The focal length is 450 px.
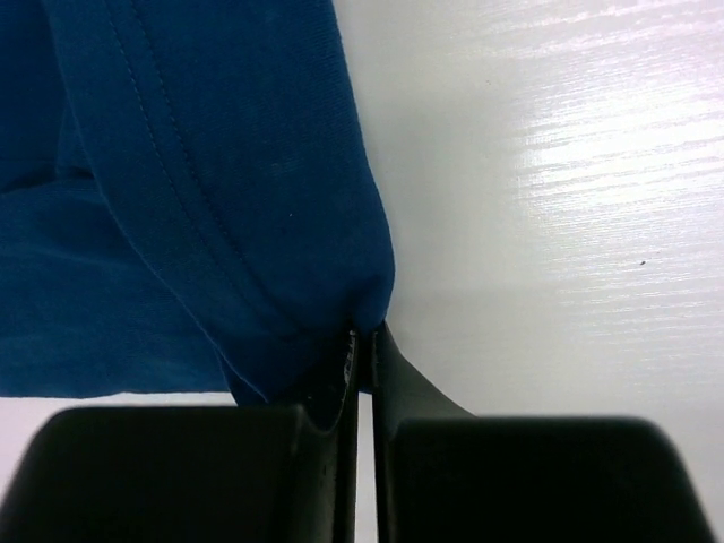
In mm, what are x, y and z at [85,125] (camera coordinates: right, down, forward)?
(-83, -43, 128)

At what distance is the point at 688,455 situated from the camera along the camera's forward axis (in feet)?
0.496

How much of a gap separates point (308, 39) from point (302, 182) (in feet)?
0.123

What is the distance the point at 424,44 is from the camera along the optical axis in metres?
0.113

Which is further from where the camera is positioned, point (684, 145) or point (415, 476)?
point (684, 145)

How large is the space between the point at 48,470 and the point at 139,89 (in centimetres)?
11.9

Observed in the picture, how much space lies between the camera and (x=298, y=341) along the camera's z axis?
14.7cm

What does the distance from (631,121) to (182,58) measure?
119 millimetres

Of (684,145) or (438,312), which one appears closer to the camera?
(684,145)

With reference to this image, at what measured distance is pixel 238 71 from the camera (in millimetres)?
119

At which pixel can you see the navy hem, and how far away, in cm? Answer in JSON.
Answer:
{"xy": [226, 204], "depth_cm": 13.2}

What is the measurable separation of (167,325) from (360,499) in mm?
105

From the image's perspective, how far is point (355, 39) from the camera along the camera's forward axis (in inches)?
4.54

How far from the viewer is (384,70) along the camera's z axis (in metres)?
0.117

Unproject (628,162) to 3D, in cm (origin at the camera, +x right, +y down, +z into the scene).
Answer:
(6.8, -2.9, 11.5)

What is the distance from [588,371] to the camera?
0.475ft

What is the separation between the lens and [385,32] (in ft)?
0.372

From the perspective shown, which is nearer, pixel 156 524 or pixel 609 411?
pixel 156 524
